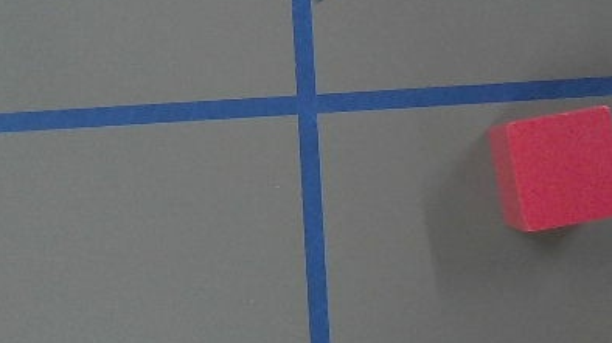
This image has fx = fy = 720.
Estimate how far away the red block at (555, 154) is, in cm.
32.7
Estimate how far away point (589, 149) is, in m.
0.329
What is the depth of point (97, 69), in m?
0.378
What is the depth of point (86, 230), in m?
0.372
